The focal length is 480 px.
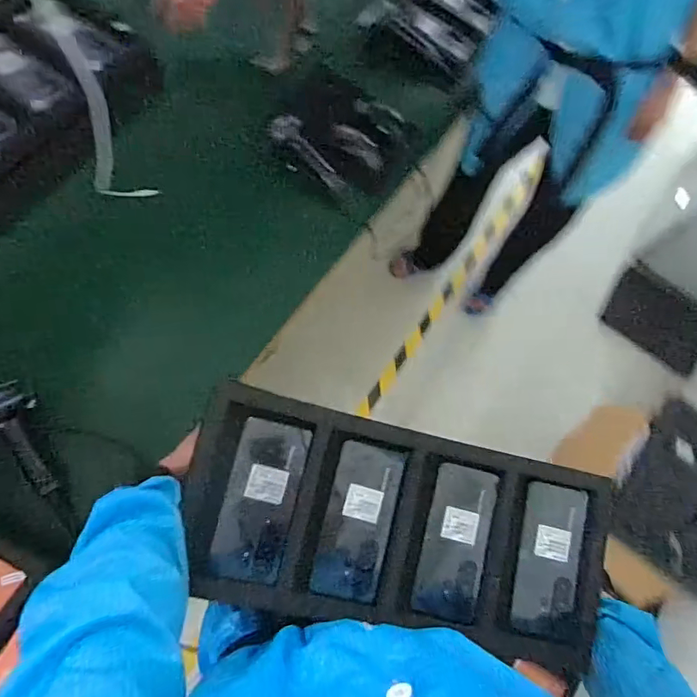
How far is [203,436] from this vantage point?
1.696 feet

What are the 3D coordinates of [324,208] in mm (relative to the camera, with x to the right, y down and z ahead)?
(-46, -280, 985)

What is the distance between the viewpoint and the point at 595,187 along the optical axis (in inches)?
48.03

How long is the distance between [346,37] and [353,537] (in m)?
0.981

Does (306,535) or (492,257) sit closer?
(306,535)

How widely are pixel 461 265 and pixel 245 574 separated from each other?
1.429 metres

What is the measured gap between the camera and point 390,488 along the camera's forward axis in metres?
0.548

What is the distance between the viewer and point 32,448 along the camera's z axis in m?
0.697

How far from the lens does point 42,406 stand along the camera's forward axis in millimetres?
726

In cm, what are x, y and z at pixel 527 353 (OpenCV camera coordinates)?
(60.2, 2.0, 158.4)

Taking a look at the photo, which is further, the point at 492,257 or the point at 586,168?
the point at 492,257

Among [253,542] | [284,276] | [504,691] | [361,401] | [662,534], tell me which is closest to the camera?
[504,691]

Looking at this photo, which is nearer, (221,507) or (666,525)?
(221,507)

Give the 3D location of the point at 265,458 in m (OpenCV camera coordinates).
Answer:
(-0.090, 0.123, 0.531)

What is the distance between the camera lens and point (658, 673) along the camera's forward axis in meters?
0.421

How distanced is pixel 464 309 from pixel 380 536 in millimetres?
1295

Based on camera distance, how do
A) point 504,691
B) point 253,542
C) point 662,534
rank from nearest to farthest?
point 504,691, point 253,542, point 662,534

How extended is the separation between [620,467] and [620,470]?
0.035ft

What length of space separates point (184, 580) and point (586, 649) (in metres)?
0.425

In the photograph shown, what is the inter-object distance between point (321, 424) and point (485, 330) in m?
1.252

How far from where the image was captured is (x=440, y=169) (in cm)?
144.0

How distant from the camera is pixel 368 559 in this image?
20.69 inches

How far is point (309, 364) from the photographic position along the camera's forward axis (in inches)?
61.85
